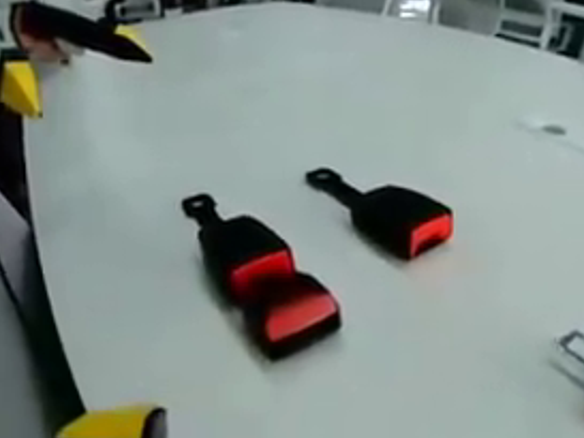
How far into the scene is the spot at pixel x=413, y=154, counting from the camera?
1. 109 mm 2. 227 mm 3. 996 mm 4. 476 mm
4. 476 mm
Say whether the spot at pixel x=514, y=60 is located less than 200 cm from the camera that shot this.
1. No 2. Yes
2. Yes
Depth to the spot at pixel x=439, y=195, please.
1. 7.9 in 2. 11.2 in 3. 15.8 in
3. 15.8 in
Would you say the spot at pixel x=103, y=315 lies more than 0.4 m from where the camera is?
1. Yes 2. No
2. No
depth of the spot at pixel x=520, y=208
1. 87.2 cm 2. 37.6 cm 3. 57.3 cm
2. 37.6 cm
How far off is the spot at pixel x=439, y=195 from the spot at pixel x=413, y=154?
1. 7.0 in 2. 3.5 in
2. 3.5 in
